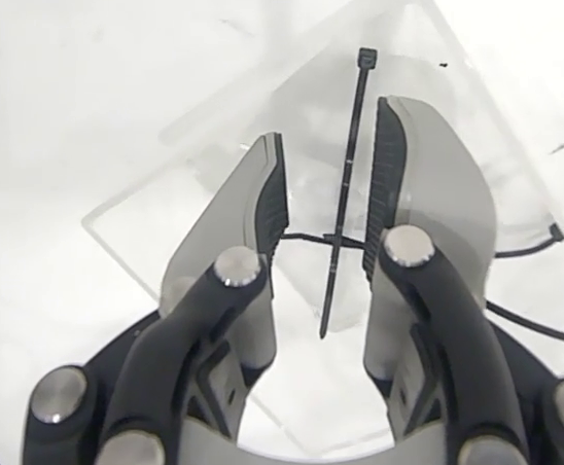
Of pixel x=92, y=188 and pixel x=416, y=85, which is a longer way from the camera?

pixel x=92, y=188

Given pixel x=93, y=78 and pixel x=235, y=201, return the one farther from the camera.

pixel x=93, y=78

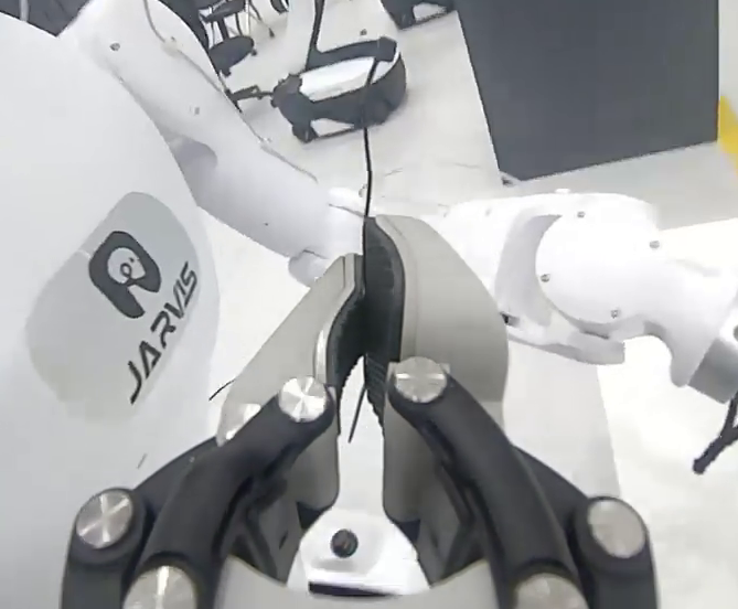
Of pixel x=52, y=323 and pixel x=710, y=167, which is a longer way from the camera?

pixel x=710, y=167

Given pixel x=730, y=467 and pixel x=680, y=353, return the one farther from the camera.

pixel x=730, y=467

